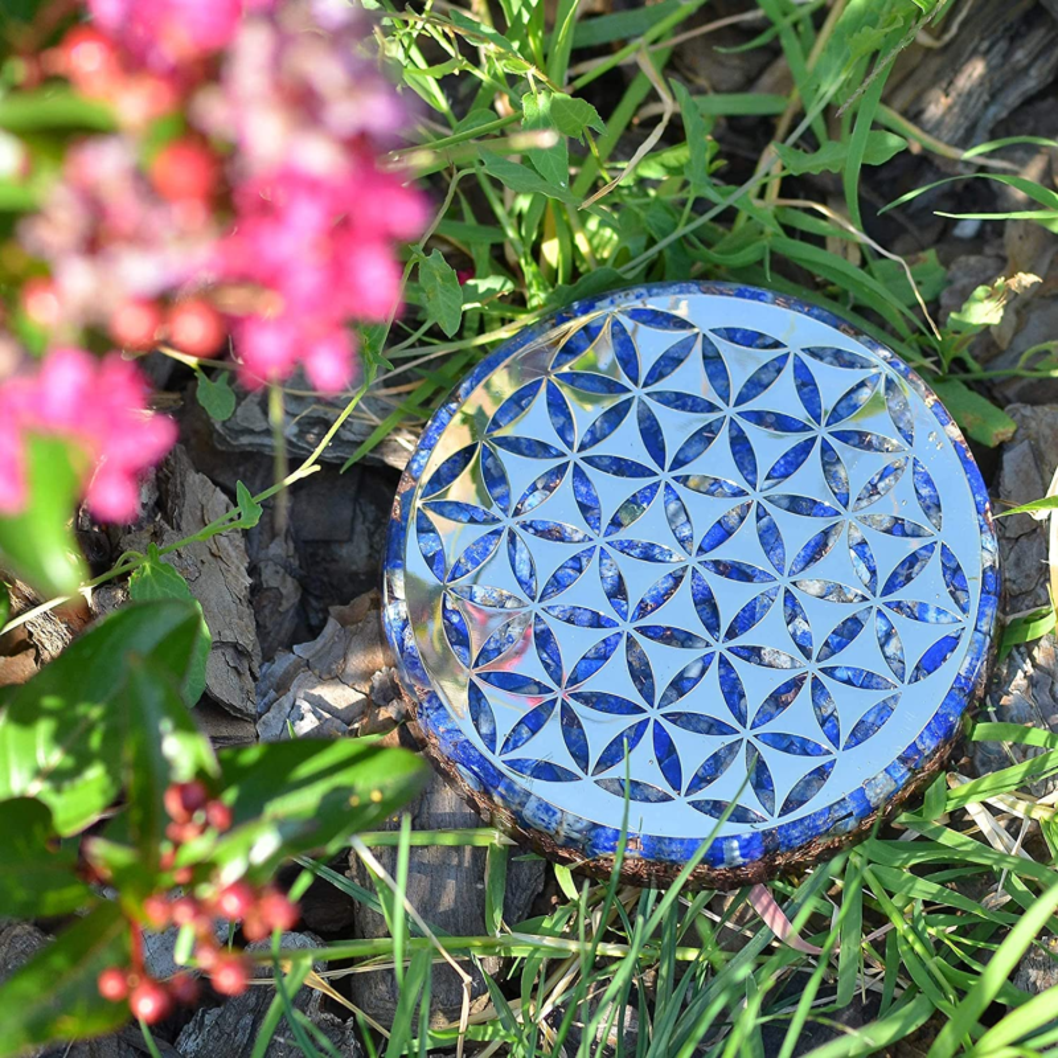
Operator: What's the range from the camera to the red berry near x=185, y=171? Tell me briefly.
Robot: Roughly 0.180 metres.
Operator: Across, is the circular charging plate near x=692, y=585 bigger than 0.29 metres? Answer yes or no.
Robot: No
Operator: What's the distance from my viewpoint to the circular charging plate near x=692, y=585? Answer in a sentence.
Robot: Its depth is about 0.323 metres.
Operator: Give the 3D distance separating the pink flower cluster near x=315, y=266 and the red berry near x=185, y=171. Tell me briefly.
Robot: Just about 0.018 metres.
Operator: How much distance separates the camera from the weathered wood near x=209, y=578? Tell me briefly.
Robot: About 0.336 metres.
